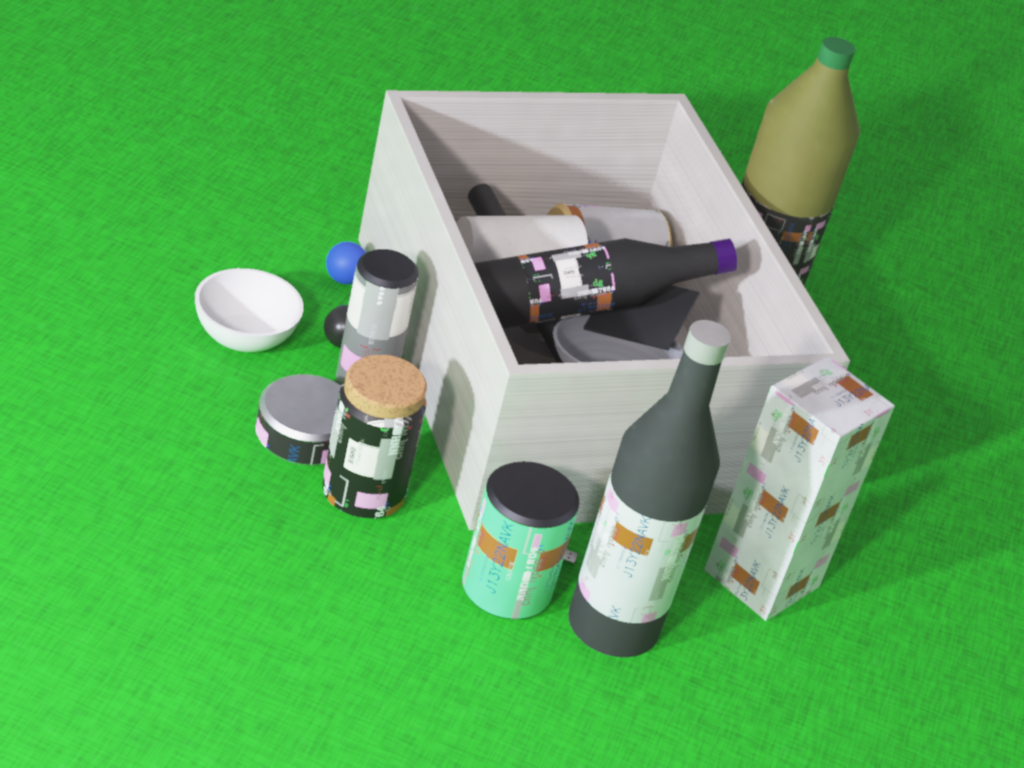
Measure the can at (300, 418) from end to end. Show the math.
Physical span ≈ 6.3 cm
Endpoints: (258, 410), (332, 424)
Span in the image = √((332 - 258)² + (424 - 410)²) = 75 px
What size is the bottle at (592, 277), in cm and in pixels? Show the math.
Physical span ≈ 22.4 cm
Endpoints: (488, 295), (735, 254)
Span in the image = √((735 - 488)² + (295 - 254)²) = 250 px
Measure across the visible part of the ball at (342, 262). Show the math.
Physical span ≈ 3.9 cm
Endpoints: (335, 280), (351, 242)
Span in the image = √((351 - 335)² + (280 - 242)²) = 41 px
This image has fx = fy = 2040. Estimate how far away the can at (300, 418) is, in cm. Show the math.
Distance = focal length · physical span / span in the image = 2040 · 6.3 / 75 = 171.4 cm
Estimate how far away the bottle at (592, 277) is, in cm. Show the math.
Distance = focal length · physical span / span in the image = 2040 · 22.4 / 250 = 182.8 cm
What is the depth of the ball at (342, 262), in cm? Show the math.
Distance = focal length · physical span / span in the image = 2040 · 3.9 / 41 = 194.0 cm
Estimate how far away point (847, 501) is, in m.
1.64
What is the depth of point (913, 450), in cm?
188.9
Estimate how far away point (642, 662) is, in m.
1.61
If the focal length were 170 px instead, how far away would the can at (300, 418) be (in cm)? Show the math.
Distance = focal length · physical span / span in the image = 170 · 6.3 / 75 = 14.3 cm
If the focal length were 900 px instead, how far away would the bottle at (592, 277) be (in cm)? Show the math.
Distance = focal length · physical span / span in the image = 900 · 22.4 / 250 = 80.6 cm
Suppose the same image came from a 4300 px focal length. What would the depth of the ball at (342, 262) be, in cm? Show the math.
Distance = focal length · physical span / span in the image = 4300 · 3.9 / 41 = 409.0 cm
